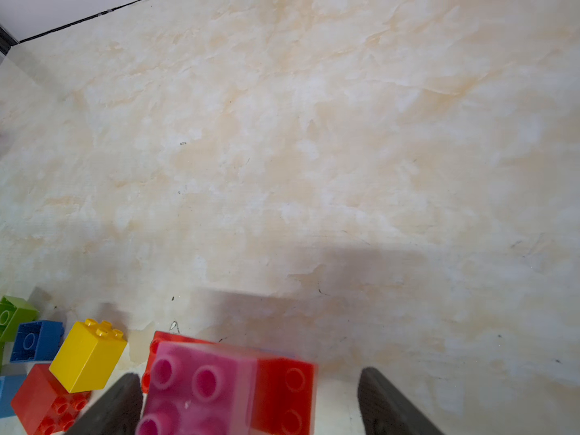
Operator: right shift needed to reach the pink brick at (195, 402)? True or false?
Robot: false
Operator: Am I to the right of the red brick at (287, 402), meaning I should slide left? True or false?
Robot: false
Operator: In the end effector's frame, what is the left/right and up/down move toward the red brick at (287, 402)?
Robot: right 0.6 inches and down 1.3 inches
